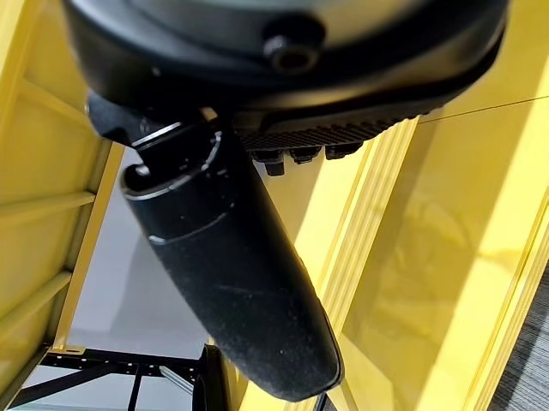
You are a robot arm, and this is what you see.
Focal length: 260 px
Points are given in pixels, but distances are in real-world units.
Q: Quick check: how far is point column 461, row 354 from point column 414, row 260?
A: Somewhere around 19.9cm.
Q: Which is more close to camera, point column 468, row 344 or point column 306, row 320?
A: Point column 306, row 320, I think.
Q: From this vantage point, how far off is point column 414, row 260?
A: It's 59.3cm away.
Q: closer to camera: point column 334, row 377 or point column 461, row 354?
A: Point column 334, row 377, by the look of it.
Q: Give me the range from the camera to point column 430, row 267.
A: The camera is 55.6cm from point column 430, row 267.
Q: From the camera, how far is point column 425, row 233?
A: Roughly 58.7cm from the viewpoint.
